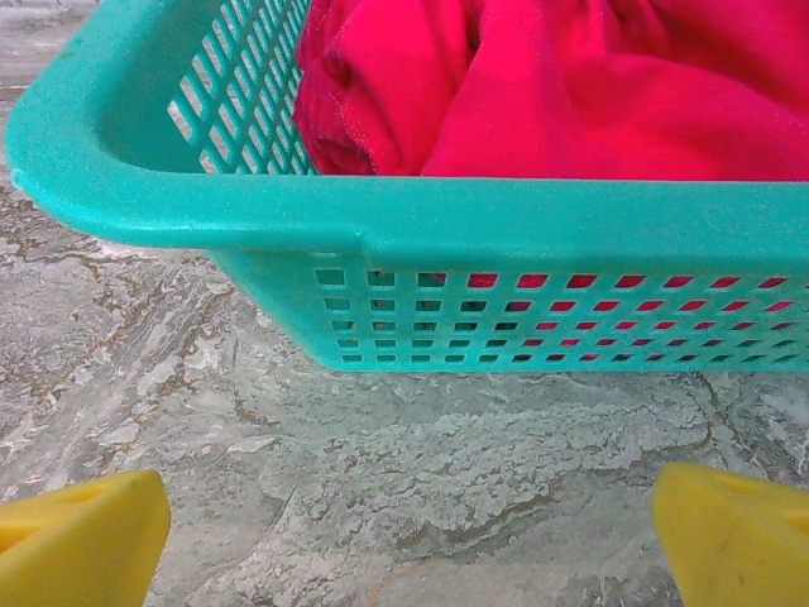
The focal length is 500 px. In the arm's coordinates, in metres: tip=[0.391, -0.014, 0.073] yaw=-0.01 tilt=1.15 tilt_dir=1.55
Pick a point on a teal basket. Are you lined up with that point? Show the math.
Teal basket: at (378, 223)
Spot straight below the gripper: (408, 563)
Gap right in the picture ~ -0.004 m
Gap up in the picture ~ 0.019 m
Picture right, in the arm's axes = (cos(yaw), sin(yaw)) = (cos(-0.01), sin(-0.01)) = (1.000, -0.010)
Picture up, in the arm's axes = (-sin(yaw), cos(yaw)) = (0.010, 1.000)
Move = gap right * picture right + gap up * picture up = -0.004 * (1.000, -0.010) + 0.019 * (0.010, 1.000) = (-0.004, 0.019) m
New position = tip + move = (0.391, -0.014) + (-0.004, 0.019) = (0.387, 0.005) m
Distance to move = sqrt((-0.004)**2 + 0.019**2) = 0.019 m
Lined up (within 0.02 m)? 0.019 < 0.02, so yes
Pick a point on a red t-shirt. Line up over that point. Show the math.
Red t-shirt: at (570, 89)
Spot straight below the gripper: (408, 563)
Gap right in the picture ~ 0.051 m
Gap up in the picture ~ 0.114 m
Picture right, in the arm's axes = (cos(yaw), sin(yaw)) = (cos(-0.01), sin(-0.01)) = (1.000, -0.010)
Picture up, in the arm's axes = (-sin(yaw), cos(yaw)) = (0.010, 1.000)
Move = gap right * picture right + gap up * picture up = 0.051 * (1.000, -0.010) + 0.114 * (0.010, 1.000) = (0.052, 0.113) m
New position = tip + move = (0.391, -0.014) + (0.052, 0.113) = (0.443, 0.099) m
Distance to move = sqrt(0.052**2 + 0.113**2) = 0.124 m
Lined up before moving (within 0.02 m)? 0.124 >= 0.02, so no
